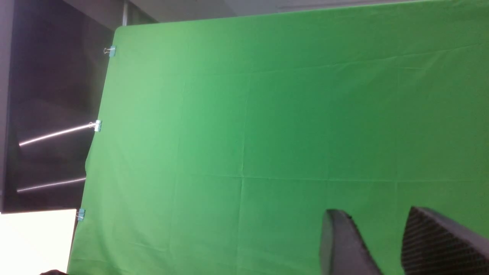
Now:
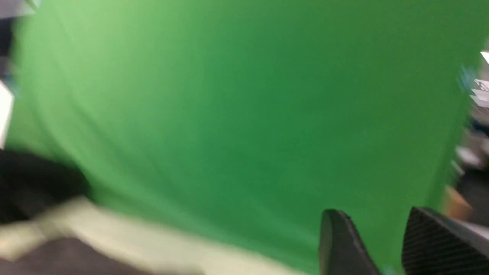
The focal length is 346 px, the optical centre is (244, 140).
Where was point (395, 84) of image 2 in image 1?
[449, 196]
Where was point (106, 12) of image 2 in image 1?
[173, 149]
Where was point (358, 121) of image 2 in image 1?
hidden
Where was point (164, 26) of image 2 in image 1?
[221, 157]
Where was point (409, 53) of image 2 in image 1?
[456, 165]
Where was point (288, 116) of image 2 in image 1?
hidden
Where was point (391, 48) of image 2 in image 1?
[436, 161]
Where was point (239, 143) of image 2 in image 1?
[297, 262]
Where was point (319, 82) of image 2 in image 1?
[370, 198]
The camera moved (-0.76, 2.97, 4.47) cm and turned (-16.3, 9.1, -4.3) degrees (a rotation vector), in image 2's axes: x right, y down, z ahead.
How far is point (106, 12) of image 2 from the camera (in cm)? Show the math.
Same point in image 1: (173, 149)
Lens distortion: small
Without the rotation = (173, 149) rotated by (16.3, -9.1, 4.3) degrees = (112, 38)
Disparity in y = 38 - 12 = 26 px
Pixels from centre = 38 - 140 = -102 px
Depth = (focal length * move down - pixels from centre * move ahead) / disparity = (346 * 2.97 - (-102) * 4.47) / 26 = (1027.62 - (-455.94)) / 26 = 1483.56 / 26 = 57.1 cm
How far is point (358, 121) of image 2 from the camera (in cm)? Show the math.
Same point in image 1: hidden, so can't triangulate
Estimated depth ~ 52.6 cm
